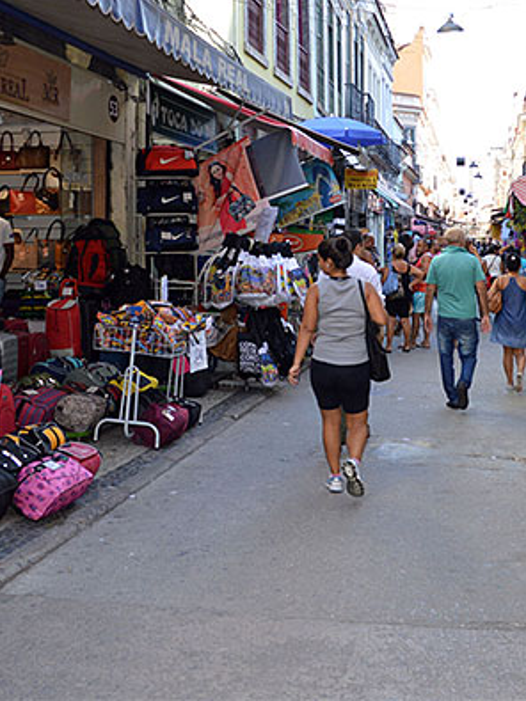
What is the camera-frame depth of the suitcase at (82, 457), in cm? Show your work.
Opposite edges: (62, 445), (98, 472)
True size parallel to the image plane ≈ 31.3 cm
Size in the image = √((98 - 62)² + (472 - 445)²) = 45 px
Focal length ≈ 870 px
Depth = focal length × true size / size in the image = 870 × 31.3 / 45 = 605.1 cm
